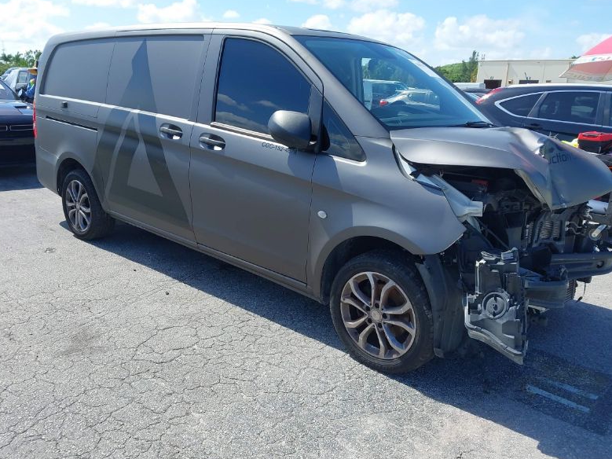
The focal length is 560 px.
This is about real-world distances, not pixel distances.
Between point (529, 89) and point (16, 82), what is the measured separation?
1979cm

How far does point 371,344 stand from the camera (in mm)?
3633

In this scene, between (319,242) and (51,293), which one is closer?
(319,242)

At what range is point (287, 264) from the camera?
3896 mm

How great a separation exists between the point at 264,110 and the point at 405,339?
1819 mm

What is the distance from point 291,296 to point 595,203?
2427mm

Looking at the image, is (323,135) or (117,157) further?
(117,157)

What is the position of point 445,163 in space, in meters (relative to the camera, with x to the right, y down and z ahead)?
(0.78, -0.37, 3.15)

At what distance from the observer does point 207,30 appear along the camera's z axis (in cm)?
439

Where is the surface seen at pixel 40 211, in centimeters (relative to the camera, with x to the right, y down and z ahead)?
(-347, -24, 730)

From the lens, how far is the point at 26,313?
4.21 meters

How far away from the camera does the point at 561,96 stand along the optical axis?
7754 millimetres

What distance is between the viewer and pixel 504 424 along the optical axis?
3.11 m

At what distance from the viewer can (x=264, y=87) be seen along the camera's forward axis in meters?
3.95

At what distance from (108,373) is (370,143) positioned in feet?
7.00

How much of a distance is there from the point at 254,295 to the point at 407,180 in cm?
191

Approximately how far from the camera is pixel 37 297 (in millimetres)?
4520

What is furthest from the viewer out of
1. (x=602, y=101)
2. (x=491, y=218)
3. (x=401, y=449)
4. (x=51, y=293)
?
(x=602, y=101)

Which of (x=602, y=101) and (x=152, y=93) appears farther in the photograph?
(x=602, y=101)

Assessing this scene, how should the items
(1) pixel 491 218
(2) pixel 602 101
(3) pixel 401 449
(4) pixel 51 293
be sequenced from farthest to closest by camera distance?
(2) pixel 602 101 → (4) pixel 51 293 → (1) pixel 491 218 → (3) pixel 401 449

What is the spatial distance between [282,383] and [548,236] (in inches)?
77.5

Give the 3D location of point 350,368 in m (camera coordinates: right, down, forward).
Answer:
(0.29, 0.89, 3.61)

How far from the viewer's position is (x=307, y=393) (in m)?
3.31
